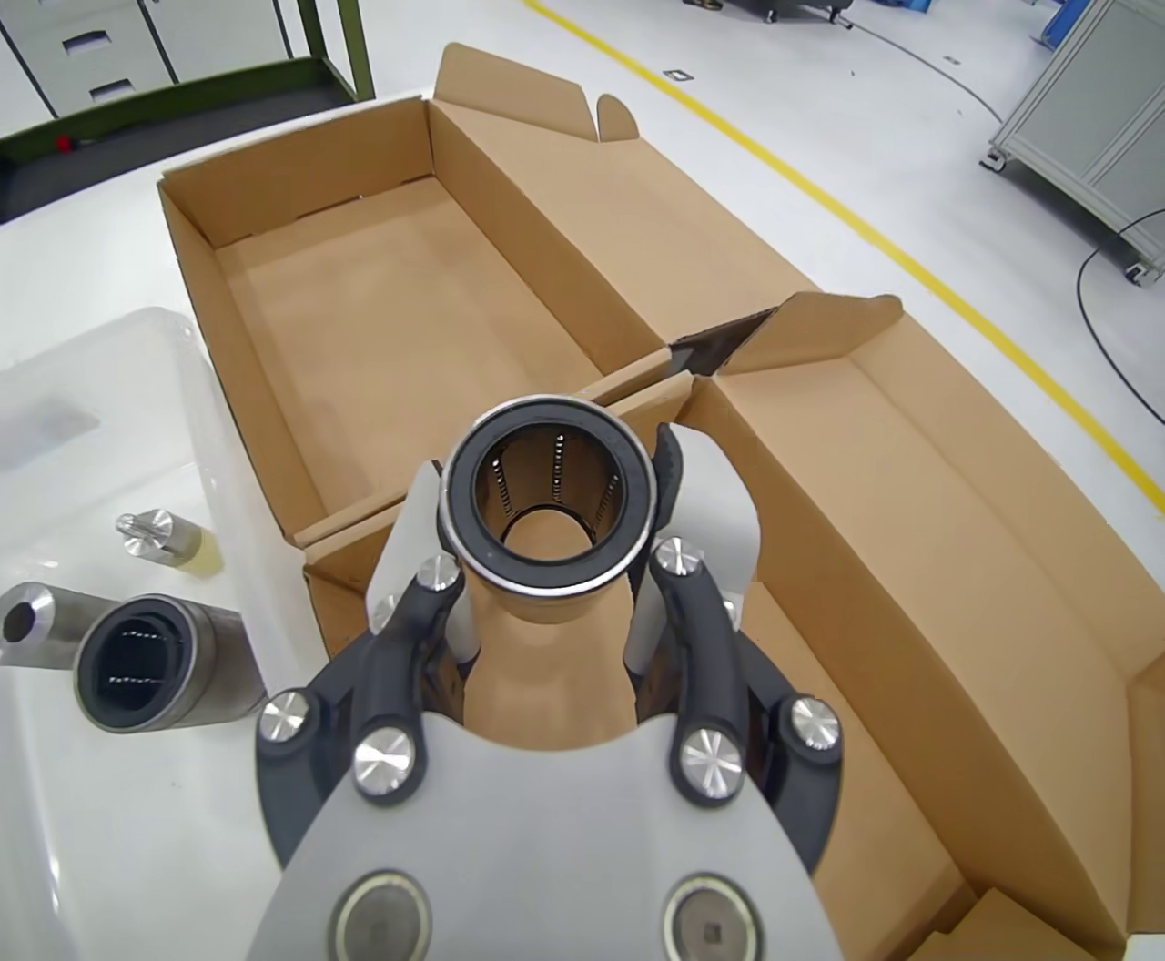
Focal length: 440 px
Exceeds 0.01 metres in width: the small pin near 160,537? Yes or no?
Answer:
yes
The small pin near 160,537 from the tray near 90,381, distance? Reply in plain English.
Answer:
roughly 0.086 metres
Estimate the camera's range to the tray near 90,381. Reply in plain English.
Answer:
About 0.200 metres.
